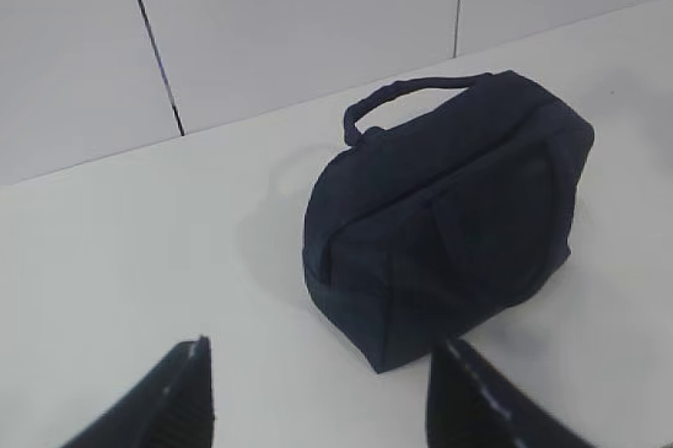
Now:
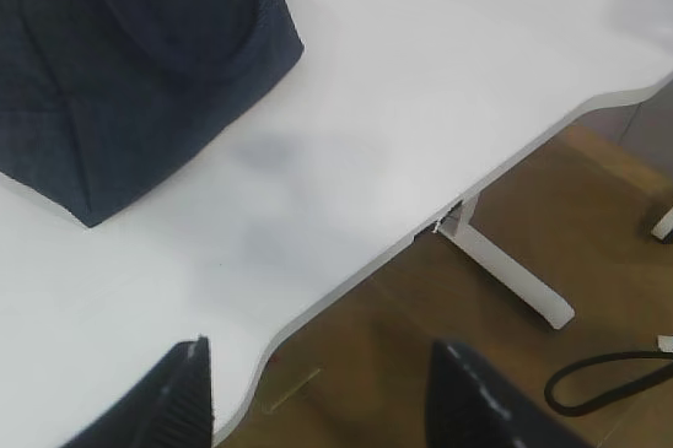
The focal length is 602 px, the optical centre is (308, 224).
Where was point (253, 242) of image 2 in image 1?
hidden
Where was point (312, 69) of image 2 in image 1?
[573, 273]
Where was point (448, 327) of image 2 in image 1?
out of view
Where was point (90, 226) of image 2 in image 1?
[377, 372]
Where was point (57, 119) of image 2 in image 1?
[382, 304]
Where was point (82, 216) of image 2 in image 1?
[375, 365]
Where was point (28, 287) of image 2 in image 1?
[330, 408]
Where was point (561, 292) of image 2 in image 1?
out of view
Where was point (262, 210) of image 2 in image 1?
hidden
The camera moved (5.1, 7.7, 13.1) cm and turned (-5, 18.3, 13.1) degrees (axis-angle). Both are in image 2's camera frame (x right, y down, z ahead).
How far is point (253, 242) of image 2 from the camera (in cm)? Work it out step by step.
Same point in image 1: hidden, so can't triangulate
Depth by eye ≈ 36.0 cm
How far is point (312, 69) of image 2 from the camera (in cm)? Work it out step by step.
Same point in image 1: (573, 273)
Lens distortion: small
With the camera's turn undone = (573, 273) rotated by (5, -18.3, -13.1) degrees = (365, 183)
Shift in y = 183 - 69 = 114 px
Pixels from centre = 183 - 224 = -41 px
Depth = (focal length × move down - pixels from centre × move ahead) / shift = (602 × 7.7 - (-41) × 13.1) / 114 = (4635.4 - (-537.1)) / 114 = 5172.5 / 114 = 45.4 cm
